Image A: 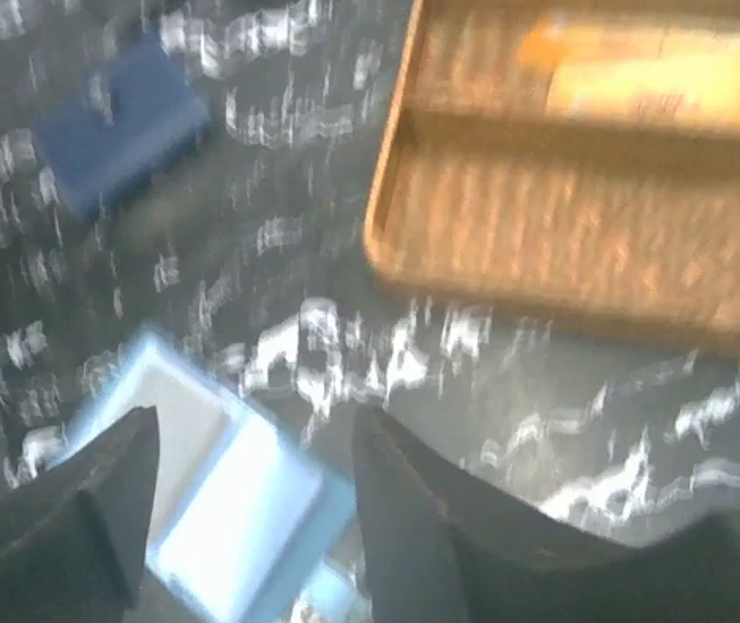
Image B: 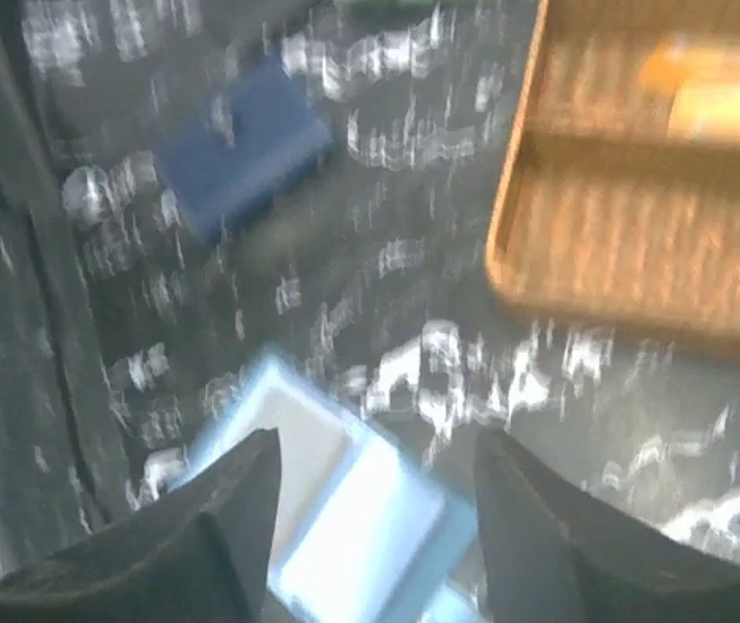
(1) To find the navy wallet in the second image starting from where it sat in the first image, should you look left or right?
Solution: right
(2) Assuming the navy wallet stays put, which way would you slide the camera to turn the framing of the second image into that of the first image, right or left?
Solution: right
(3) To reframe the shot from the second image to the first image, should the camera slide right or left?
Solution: right
